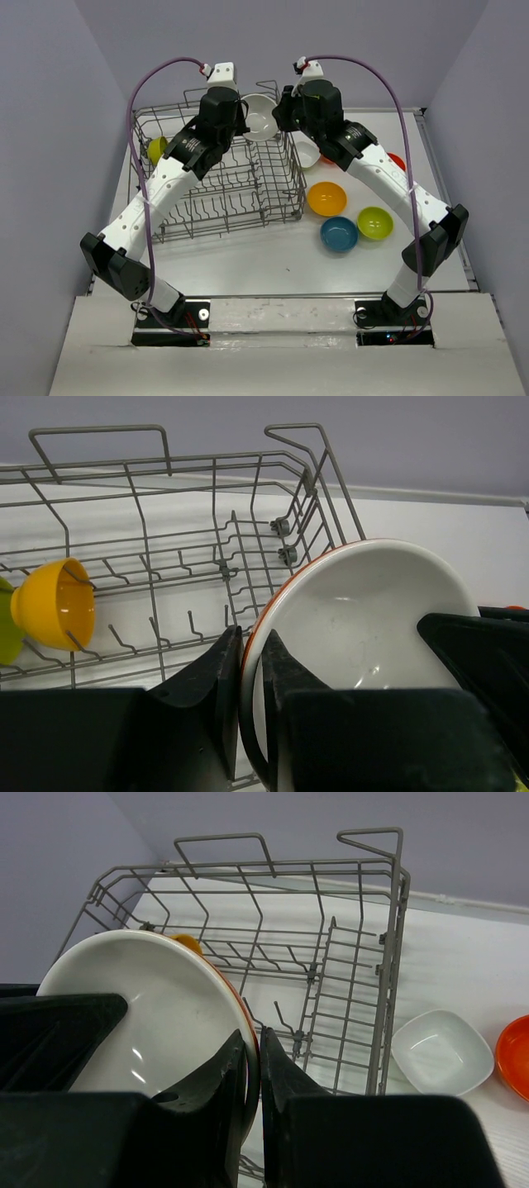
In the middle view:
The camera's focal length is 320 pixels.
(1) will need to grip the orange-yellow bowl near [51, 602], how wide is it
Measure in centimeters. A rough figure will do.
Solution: approx. 10 centimeters
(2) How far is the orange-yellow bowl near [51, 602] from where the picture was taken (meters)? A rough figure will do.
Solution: approx. 0.33 meters
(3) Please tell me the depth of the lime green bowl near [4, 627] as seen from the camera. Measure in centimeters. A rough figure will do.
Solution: approx. 39 centimeters
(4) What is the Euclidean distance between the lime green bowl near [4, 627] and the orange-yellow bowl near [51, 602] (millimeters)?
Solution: approx. 115 millimeters
